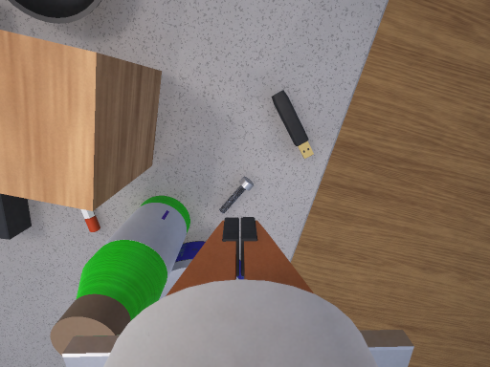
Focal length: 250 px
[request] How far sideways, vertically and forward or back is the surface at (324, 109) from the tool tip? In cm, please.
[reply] 6.6 centimeters to the right, 5.9 centimeters up, 8.1 centimeters forward
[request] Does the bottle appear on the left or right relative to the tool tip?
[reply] left
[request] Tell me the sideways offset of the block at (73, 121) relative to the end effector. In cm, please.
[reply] 7.4 centimeters to the left
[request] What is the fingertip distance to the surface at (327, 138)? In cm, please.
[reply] 11.3 centimeters
